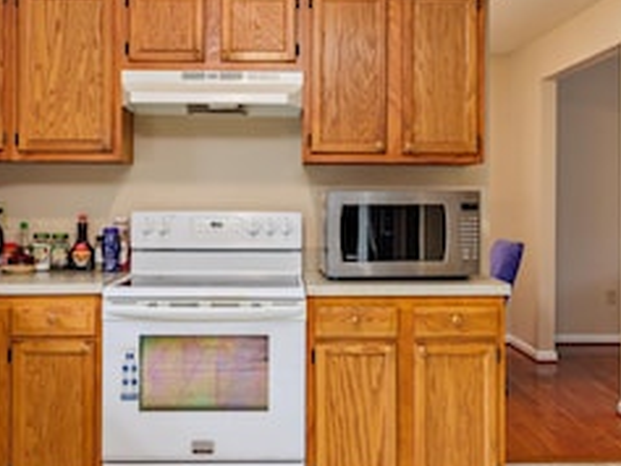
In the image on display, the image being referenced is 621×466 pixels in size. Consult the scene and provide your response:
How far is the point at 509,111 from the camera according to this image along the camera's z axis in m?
6.75

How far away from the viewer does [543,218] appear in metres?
6.36

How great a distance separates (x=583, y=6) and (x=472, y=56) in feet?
6.93

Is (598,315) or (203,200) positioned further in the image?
(598,315)

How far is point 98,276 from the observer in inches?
133

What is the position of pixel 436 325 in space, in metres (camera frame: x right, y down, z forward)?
(0.48, 0.36, 3.11)

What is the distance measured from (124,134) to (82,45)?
1.29ft

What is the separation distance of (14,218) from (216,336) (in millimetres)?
1244

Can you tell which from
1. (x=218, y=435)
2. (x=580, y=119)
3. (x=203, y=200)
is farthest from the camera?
(x=580, y=119)

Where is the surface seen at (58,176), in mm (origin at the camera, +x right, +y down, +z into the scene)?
(-1137, -253, 3654)

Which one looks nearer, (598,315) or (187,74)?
(187,74)

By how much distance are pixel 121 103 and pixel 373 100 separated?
103cm

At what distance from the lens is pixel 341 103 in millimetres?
3348

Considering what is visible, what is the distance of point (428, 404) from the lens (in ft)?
10.2

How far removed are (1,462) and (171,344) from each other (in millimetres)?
798

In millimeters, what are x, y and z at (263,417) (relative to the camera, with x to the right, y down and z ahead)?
(-179, 696, 3033)

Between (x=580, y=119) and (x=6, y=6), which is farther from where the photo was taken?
(x=580, y=119)

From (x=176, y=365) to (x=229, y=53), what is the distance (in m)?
1.28

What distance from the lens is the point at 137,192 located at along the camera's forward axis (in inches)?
144

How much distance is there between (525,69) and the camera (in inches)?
254

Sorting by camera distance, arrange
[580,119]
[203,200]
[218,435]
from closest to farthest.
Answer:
1. [218,435]
2. [203,200]
3. [580,119]

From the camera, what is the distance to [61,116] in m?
3.33

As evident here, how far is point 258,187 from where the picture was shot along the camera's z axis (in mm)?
3670
